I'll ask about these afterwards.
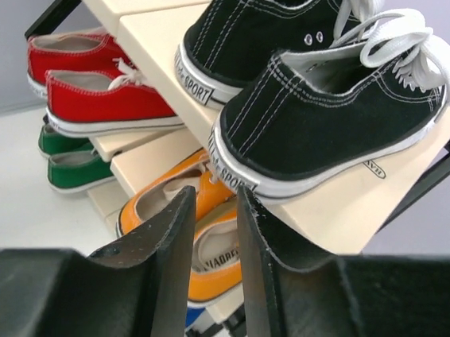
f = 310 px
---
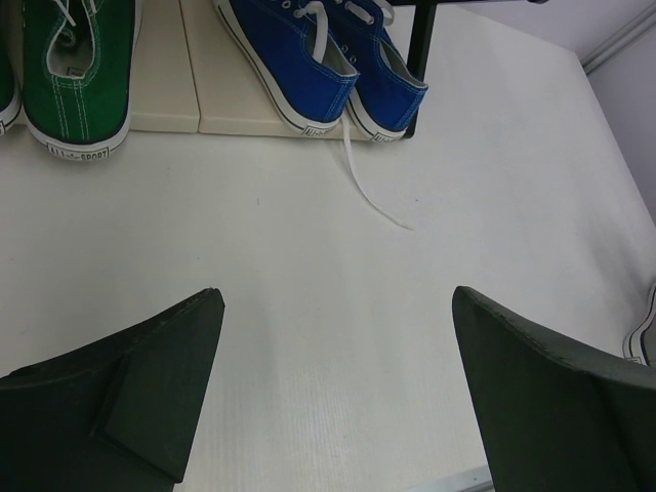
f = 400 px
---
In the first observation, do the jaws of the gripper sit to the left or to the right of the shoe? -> Left
